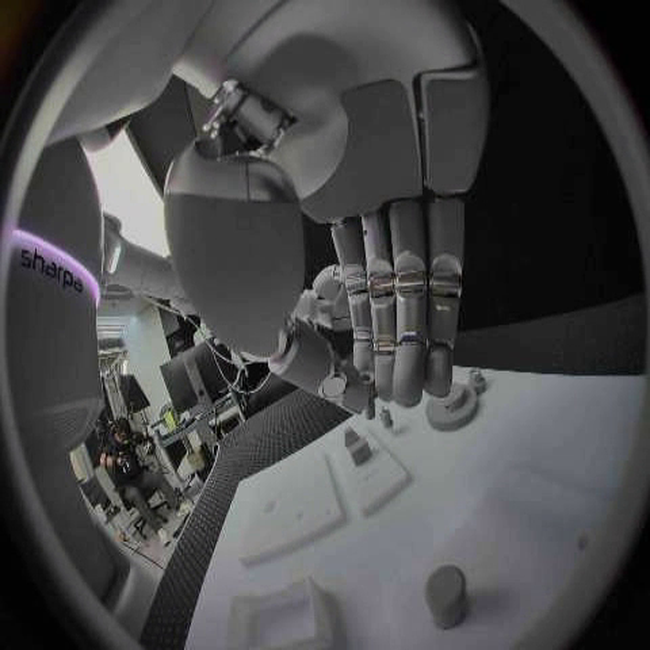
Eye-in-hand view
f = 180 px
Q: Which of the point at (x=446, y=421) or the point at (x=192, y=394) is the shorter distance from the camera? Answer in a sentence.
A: Comparing the point at (x=446, y=421) and the point at (x=192, y=394), the smaller distance from the camera belongs to the point at (x=446, y=421).
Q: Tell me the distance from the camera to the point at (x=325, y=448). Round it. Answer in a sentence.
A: The point at (x=325, y=448) appears at a camera distance of 25 centimeters.
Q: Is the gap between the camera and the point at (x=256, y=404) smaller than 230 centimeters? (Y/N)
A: Y
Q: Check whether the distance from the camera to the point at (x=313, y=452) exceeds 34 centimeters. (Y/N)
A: N
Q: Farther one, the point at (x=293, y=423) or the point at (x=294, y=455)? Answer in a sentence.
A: Between the point at (x=293, y=423) and the point at (x=294, y=455), the object deeper in the scene is the point at (x=293, y=423).
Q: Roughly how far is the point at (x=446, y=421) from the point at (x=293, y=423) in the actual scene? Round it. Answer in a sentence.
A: The Euclidean distance from the point at (x=446, y=421) to the point at (x=293, y=423) measures 34 centimeters.
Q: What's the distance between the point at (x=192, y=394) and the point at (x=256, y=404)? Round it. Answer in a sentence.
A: Going straight from the point at (x=192, y=394) to the point at (x=256, y=404) covers 48 centimeters.
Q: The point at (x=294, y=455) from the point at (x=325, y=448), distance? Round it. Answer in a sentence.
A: From the point at (x=294, y=455) to the point at (x=325, y=448) it is 6 centimeters.
